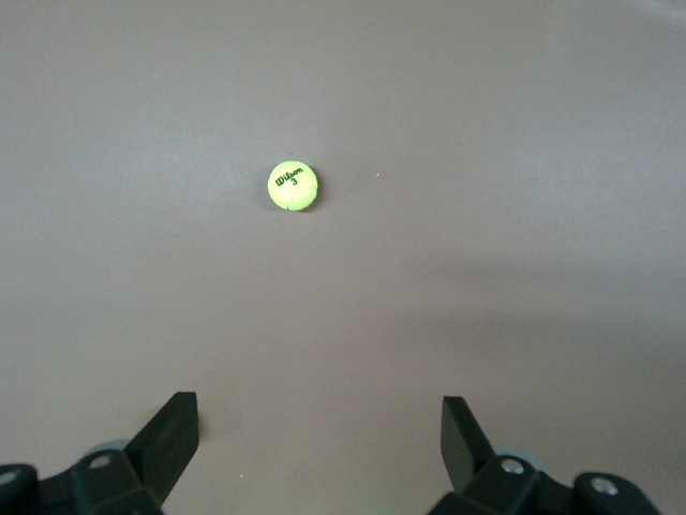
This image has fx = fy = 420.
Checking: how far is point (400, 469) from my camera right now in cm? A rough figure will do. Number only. 67
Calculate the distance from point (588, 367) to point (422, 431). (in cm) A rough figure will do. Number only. 28
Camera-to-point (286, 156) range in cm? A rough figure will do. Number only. 61
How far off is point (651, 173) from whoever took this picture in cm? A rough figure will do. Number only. 61
